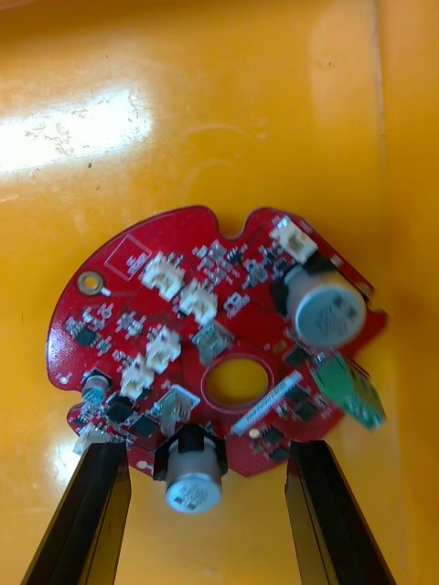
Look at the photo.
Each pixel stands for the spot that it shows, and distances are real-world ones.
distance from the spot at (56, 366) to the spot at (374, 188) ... 3.9 inches
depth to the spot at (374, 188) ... 3.9 inches
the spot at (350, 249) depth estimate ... 4.0 inches
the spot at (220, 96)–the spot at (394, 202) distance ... 2.1 inches
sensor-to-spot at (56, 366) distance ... 3.8 inches
